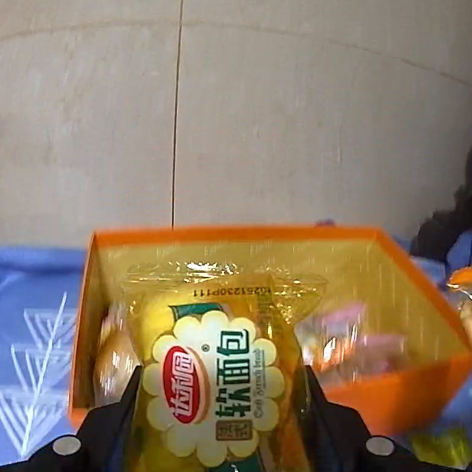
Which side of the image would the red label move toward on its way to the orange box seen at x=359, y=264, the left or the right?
right

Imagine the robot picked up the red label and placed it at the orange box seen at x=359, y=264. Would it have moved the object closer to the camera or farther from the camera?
farther

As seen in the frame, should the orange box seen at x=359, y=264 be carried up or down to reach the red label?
down

